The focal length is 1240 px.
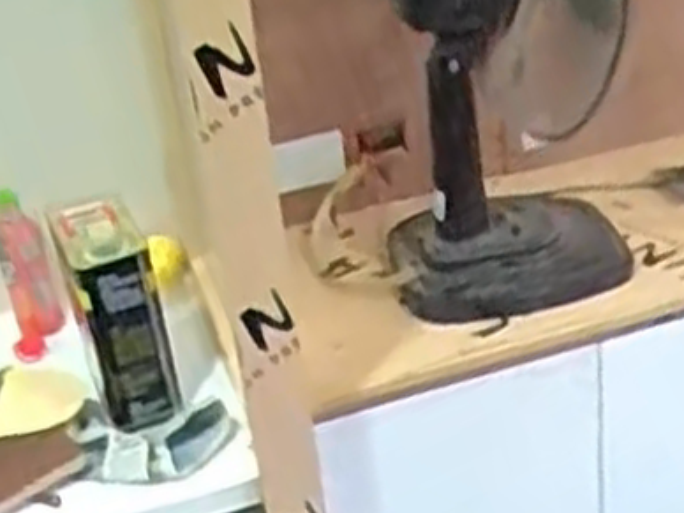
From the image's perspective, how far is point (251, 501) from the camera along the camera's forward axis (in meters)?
1.51

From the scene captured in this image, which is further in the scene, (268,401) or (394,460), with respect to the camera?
(394,460)

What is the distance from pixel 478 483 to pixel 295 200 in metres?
0.50

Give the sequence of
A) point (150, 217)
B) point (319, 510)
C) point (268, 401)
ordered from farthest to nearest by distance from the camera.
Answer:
point (150, 217) → point (319, 510) → point (268, 401)

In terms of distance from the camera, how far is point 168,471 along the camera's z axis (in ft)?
4.96

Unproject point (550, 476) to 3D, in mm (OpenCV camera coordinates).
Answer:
(282, 298, 1666)

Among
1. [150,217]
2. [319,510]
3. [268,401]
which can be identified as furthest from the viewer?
[150,217]

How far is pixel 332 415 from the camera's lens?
1.55 metres

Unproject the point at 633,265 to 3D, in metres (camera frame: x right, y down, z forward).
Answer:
(0.381, 0.012, 1.596)

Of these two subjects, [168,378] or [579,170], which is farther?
[579,170]

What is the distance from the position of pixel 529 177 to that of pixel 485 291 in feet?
1.30

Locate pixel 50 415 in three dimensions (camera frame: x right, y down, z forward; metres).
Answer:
(-0.353, 0.192, 1.545)

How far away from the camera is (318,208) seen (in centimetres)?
184.6

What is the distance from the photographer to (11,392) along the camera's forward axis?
1.57 m

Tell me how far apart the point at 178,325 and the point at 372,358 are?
40.6 cm

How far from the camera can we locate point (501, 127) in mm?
1811

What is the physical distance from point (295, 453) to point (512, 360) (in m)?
0.31

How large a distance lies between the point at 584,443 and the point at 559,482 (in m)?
0.07

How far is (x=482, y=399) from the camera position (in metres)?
1.60

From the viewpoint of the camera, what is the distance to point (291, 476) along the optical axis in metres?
1.48

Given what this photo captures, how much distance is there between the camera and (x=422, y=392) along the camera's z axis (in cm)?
157.0

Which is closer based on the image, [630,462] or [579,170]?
[630,462]

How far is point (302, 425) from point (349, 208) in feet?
1.57
